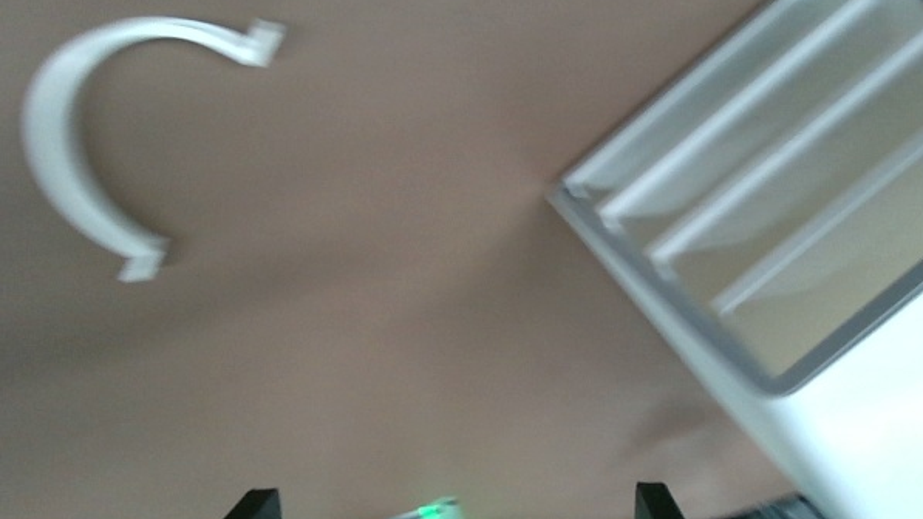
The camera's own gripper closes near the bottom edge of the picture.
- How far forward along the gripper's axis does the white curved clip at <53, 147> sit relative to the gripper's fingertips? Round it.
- About 21 cm, forward only.
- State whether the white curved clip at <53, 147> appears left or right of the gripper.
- The white curved clip at <53, 147>? left.
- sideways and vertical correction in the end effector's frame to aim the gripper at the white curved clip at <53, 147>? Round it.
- The gripper should go 27 cm to the left and 12 cm up.
